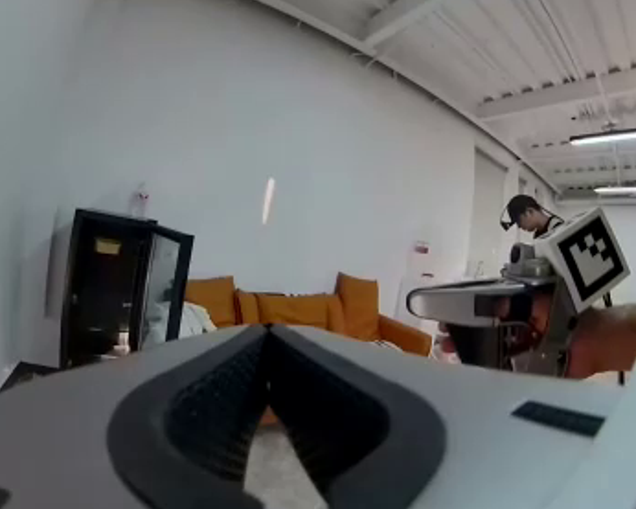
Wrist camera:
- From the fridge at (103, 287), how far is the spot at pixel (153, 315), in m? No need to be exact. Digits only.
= 0.3
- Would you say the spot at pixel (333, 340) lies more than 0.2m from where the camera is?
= Nope.
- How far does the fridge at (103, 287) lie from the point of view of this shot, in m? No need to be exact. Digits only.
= 1.1
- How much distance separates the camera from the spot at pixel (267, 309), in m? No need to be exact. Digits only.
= 1.7
